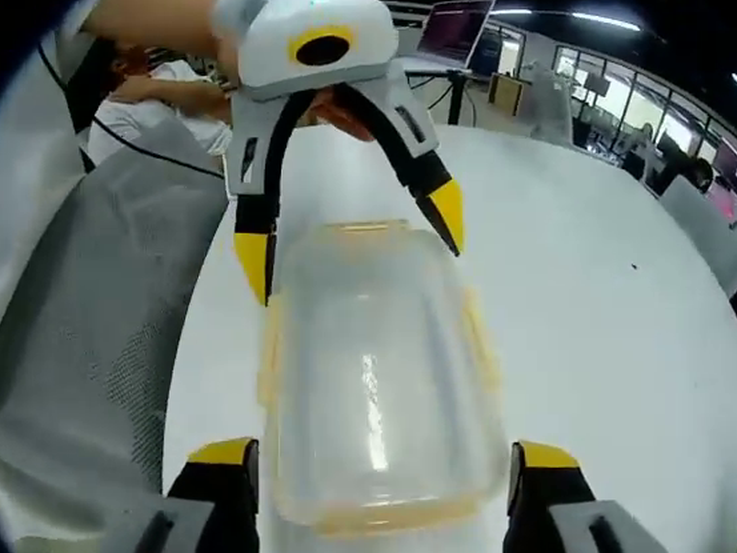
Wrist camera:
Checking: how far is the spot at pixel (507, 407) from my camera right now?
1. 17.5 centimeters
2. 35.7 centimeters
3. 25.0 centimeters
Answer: 1
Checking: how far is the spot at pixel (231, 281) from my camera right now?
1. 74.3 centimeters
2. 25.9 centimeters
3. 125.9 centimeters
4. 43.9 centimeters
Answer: 2
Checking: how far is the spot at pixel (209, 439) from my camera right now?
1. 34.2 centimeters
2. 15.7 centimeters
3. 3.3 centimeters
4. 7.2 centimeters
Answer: 2
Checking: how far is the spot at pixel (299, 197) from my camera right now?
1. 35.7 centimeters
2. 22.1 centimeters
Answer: 1
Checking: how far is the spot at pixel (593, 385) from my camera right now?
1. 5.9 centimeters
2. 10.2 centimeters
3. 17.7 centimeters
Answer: 3
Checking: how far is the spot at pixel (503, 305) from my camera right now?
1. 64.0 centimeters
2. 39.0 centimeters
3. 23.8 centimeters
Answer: 3
